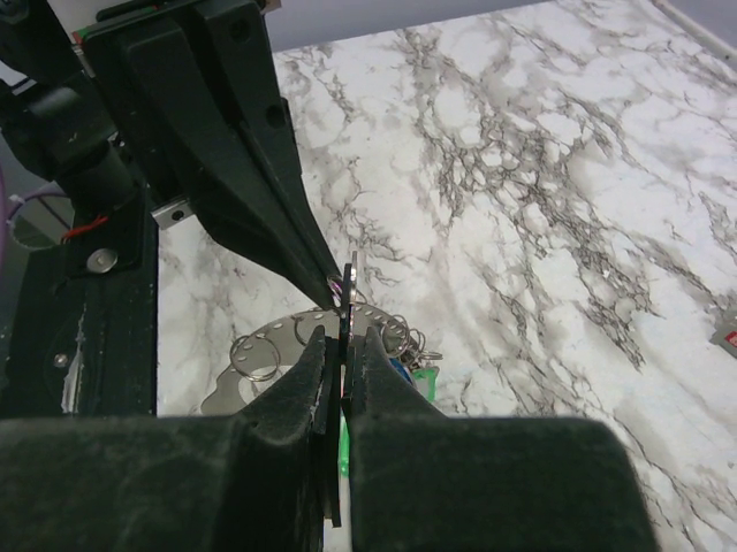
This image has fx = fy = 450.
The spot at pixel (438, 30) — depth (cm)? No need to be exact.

In camera coordinates, the spot at pixel (438, 30) has a depth of 63cm.

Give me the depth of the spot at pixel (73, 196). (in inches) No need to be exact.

In this image, the depth of the spot at pixel (73, 196) is roughly 17in.

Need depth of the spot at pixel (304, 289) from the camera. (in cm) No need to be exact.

The spot at pixel (304, 289) sits 20cm from the camera.

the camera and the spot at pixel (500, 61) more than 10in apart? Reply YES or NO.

YES

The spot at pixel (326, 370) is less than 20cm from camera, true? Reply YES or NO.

YES

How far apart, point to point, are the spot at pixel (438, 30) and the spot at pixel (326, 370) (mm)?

From the spot at pixel (438, 30) to the spot at pixel (326, 370) it is 656mm.

